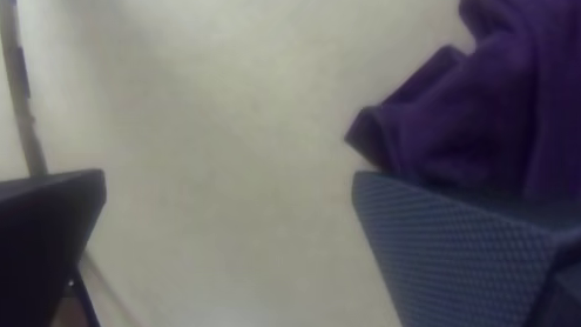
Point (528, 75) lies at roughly 10.4 cm from the camera.
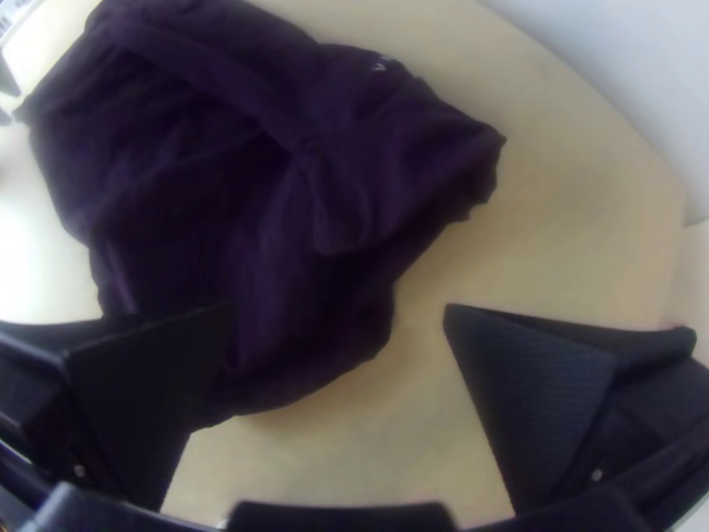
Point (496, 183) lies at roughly 28.6 cm from the camera.
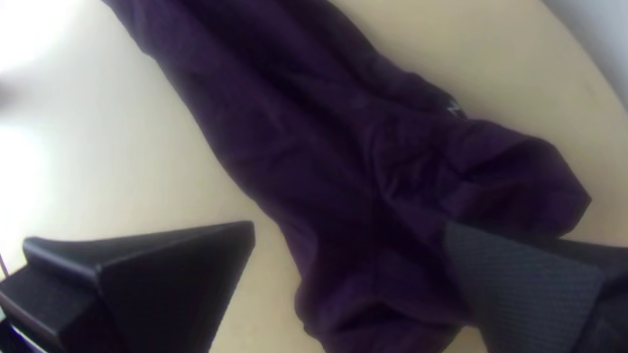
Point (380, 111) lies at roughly 20.2 cm from the camera.
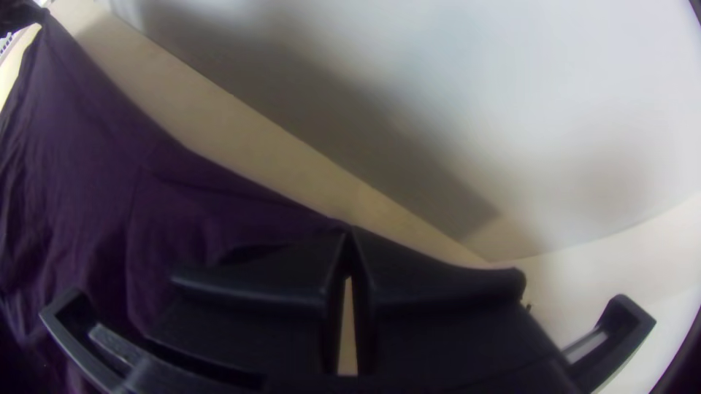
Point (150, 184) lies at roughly 16.6 cm from the camera.
